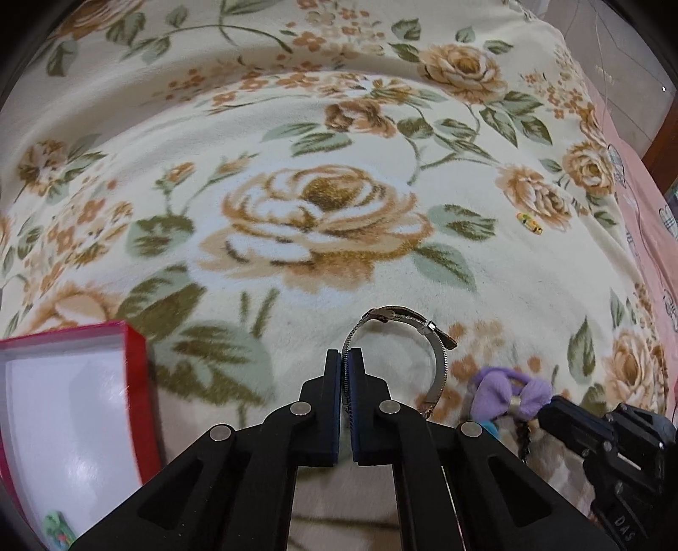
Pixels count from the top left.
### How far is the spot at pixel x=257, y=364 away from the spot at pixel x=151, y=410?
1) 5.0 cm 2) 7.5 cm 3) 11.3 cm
2

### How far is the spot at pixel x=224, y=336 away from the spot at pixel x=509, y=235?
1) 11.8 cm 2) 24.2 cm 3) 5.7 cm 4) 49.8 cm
2

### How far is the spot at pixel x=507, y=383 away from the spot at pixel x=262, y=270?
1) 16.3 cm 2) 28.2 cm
1

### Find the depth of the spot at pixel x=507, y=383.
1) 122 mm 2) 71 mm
1

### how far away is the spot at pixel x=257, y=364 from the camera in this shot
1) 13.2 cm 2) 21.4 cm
1

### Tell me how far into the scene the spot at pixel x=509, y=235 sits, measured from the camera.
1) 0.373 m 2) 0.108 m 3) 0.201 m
3

